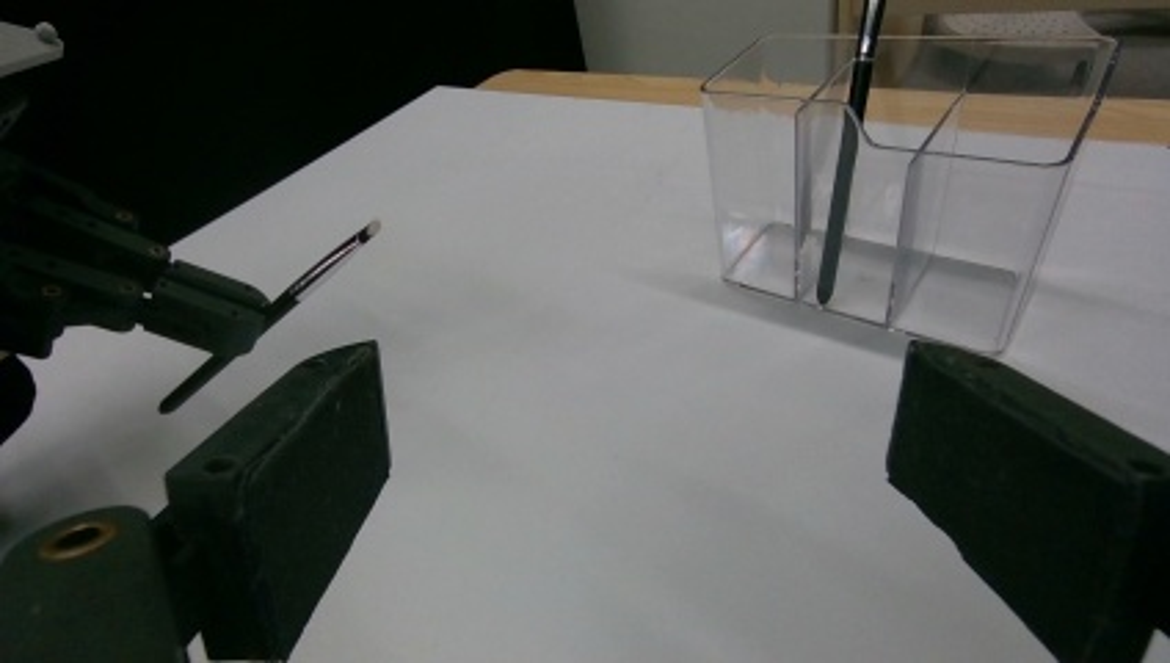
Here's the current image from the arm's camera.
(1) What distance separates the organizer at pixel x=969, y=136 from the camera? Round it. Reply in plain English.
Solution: The organizer at pixel x=969, y=136 lies at roughly 10 inches from the camera.
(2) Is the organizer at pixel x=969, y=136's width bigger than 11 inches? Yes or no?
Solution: no
